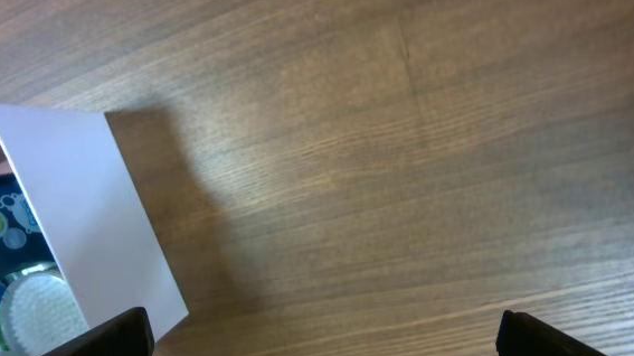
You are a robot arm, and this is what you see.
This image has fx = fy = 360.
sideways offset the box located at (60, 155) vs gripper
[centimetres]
Left: 19.3 centimetres
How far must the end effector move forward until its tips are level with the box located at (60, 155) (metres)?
0.167 metres
